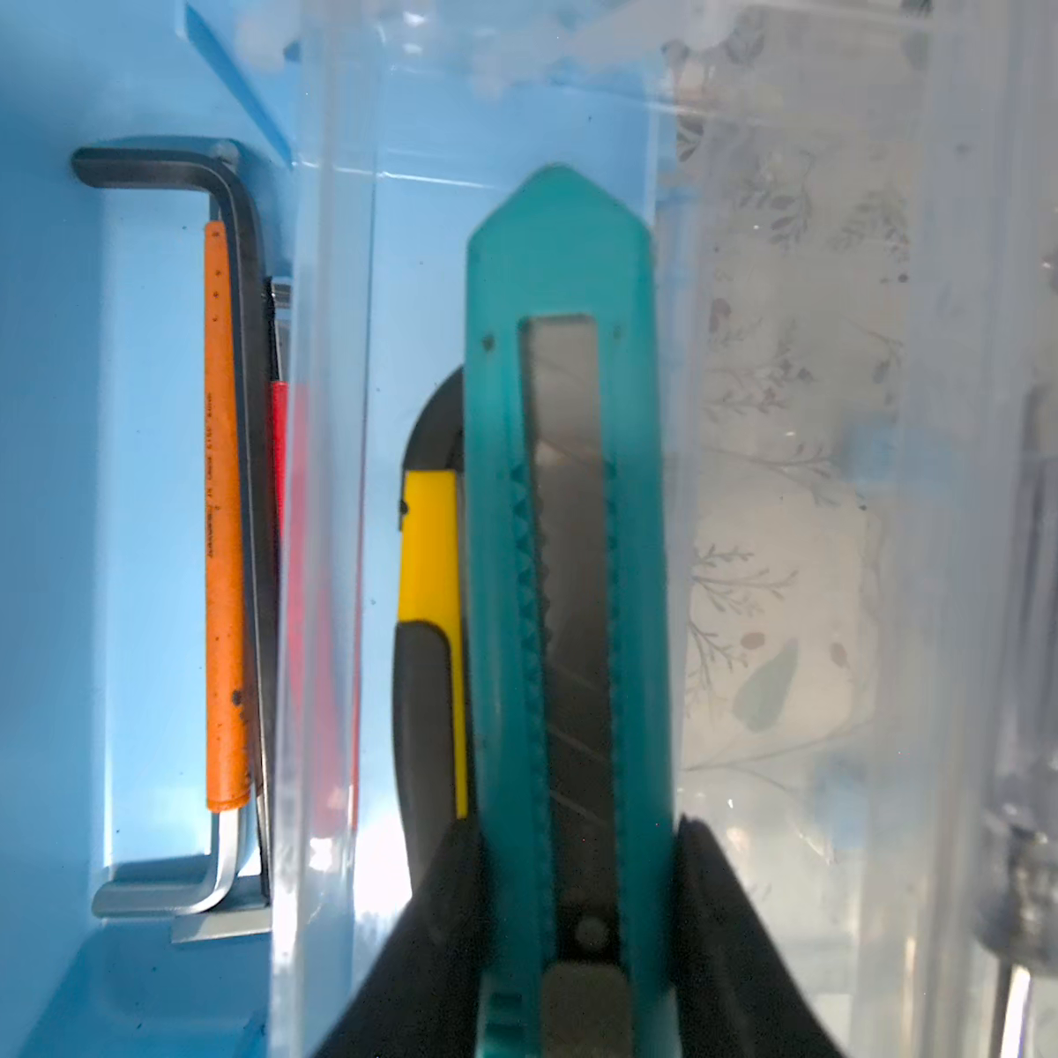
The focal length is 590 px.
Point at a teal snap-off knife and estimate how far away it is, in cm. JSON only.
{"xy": [610, 883], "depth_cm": 7.7}
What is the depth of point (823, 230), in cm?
19.5
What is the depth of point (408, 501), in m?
0.097
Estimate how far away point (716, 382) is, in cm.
19.4
